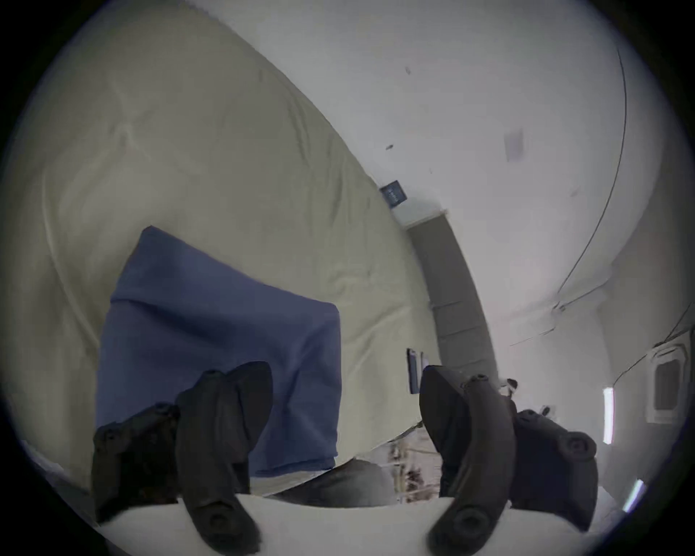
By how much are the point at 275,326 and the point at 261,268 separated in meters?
0.070

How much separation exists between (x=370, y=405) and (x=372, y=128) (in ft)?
3.723

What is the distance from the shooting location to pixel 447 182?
1.151 m

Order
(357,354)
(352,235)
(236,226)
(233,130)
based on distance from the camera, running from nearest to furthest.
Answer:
(236,226), (233,130), (357,354), (352,235)

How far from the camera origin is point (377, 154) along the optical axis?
993 millimetres

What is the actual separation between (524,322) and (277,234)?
4616 mm

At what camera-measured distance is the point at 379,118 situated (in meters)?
0.811

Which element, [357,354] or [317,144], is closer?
[357,354]

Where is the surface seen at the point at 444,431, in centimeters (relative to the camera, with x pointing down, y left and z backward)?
(6.0, -3.8, -6.1)

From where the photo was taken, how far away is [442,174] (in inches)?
43.18

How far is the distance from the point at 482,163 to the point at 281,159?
1.300m

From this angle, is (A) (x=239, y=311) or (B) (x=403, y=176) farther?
(B) (x=403, y=176)

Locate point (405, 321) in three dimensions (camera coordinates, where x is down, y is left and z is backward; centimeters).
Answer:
(14.3, -18.9, -65.4)

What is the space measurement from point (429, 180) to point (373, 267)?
0.946 m

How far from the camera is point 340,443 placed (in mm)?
235

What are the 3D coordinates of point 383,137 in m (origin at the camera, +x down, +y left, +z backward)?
(-0.745, -0.188, -0.907)

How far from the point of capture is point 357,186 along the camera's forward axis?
2.301ft

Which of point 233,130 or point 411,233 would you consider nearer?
point 233,130

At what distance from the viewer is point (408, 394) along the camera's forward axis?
51.2 cm

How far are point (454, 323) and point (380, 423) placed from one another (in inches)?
29.98

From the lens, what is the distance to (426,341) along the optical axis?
2.644 feet

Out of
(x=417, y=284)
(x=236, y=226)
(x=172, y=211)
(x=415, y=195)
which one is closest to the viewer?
(x=172, y=211)

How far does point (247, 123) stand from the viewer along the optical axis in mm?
265
